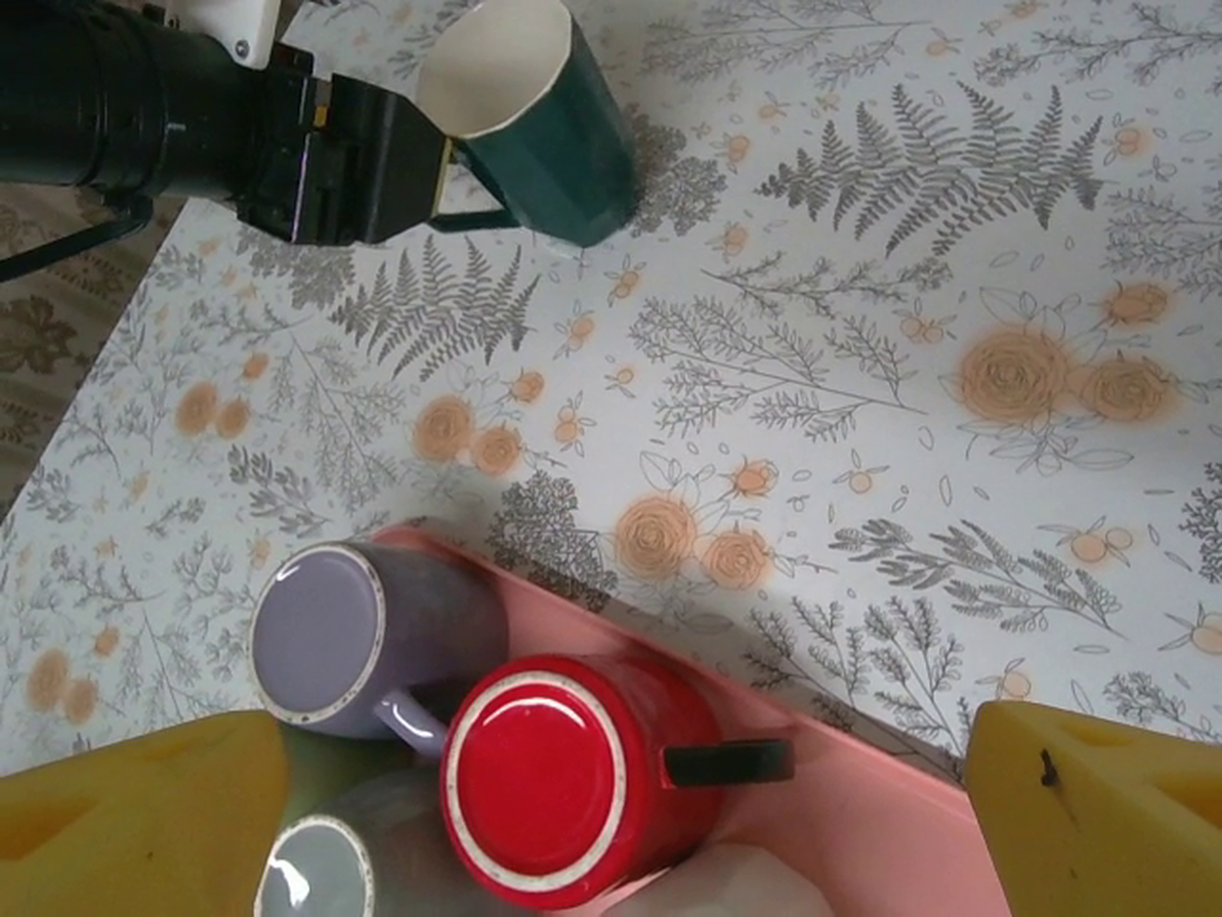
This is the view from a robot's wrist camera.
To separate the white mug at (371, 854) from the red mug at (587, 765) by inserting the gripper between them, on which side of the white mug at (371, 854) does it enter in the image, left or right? right
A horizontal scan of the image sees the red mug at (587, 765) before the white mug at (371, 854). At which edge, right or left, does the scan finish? left
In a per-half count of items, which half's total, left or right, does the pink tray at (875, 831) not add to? left
